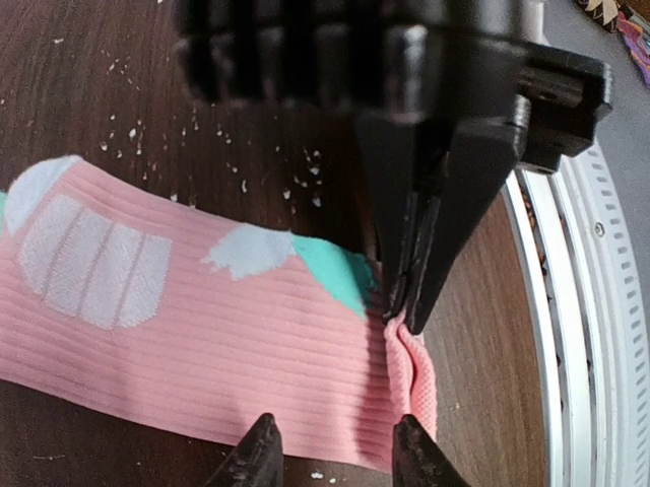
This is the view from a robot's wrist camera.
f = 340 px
The pink sock at pixel <202, 335> has a depth from the camera of 12cm.
Looking at the point at <374, 307> and the point at <615, 342>, what sits nearer the lens is the point at <374, 307>.
The depth of the point at <505, 344> is 15cm.
In the real scene, the point at <80, 402> and the pink sock at pixel <202, 335> are separated by 6cm, point to point.
The camera's distance to the point at <61, 343> comes out to 10cm.
The straight-line distance between the point at <98, 205> and the point at <61, 343> is 6cm.
In this image, the depth of the point at <80, 402> is roughly 10cm.
